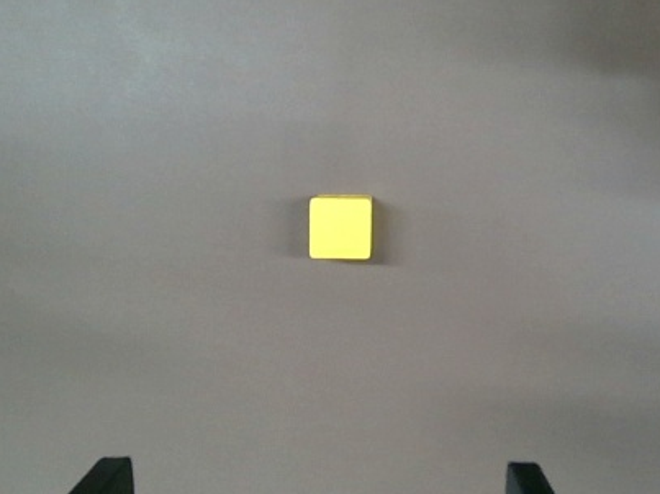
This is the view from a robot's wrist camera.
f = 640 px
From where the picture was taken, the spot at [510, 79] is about 525 millimetres away.
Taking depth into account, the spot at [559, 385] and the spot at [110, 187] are 439 millimetres apart.
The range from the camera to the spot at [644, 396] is 546 millimetres.
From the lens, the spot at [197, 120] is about 562 millimetres away.
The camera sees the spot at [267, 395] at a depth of 588 millimetres.
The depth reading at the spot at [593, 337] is 545 millimetres.
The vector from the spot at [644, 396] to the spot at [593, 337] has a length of 71 millimetres.
